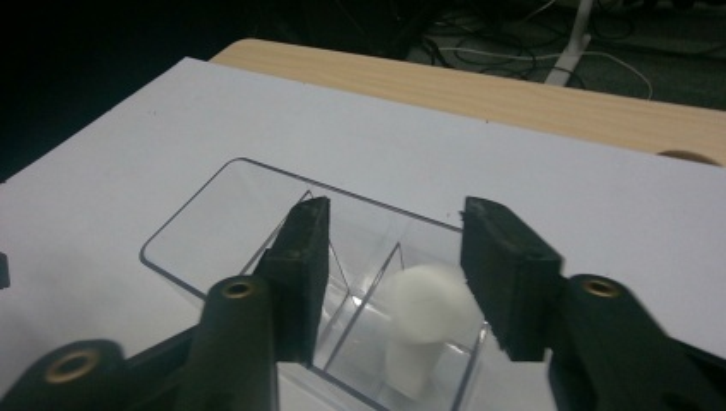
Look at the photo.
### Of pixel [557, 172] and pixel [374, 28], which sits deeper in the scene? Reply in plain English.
Seen from the camera, of pixel [557, 172] and pixel [374, 28] the further one is pixel [374, 28].

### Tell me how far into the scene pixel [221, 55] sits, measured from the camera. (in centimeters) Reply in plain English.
From where the picture was taken, pixel [221, 55] is about 50.7 centimetres away.

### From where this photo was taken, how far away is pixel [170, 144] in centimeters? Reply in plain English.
From the look of it, pixel [170, 144] is 36.1 centimetres from the camera.

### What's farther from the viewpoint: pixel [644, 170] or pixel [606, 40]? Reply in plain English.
Of pixel [644, 170] and pixel [606, 40], the one with the larger depth is pixel [606, 40].

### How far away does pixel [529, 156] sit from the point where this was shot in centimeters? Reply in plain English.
In this image, the depth of pixel [529, 156] is roughly 27.7 centimetres.

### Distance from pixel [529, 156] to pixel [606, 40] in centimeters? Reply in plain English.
The actual distance between pixel [606, 40] and pixel [529, 156] is close to 160.6 centimetres.

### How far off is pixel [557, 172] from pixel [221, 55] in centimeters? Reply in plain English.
The distance separating pixel [221, 55] and pixel [557, 172] is roughly 44.9 centimetres.

